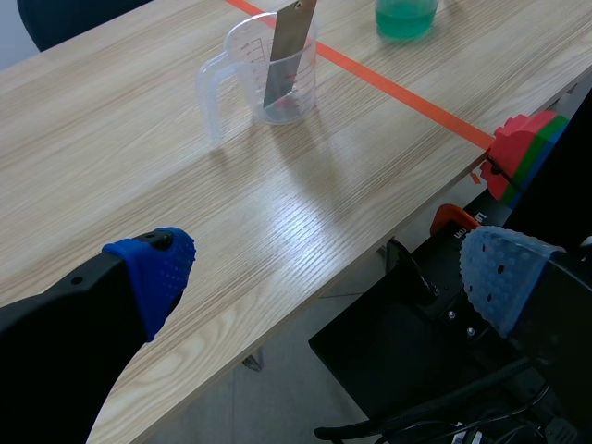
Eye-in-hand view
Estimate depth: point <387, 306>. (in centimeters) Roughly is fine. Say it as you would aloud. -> fifty-one centimetres
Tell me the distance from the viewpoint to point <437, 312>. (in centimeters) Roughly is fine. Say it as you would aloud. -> forty-nine centimetres
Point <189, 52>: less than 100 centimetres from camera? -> yep
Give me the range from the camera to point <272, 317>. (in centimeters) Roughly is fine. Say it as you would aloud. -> twenty-nine centimetres
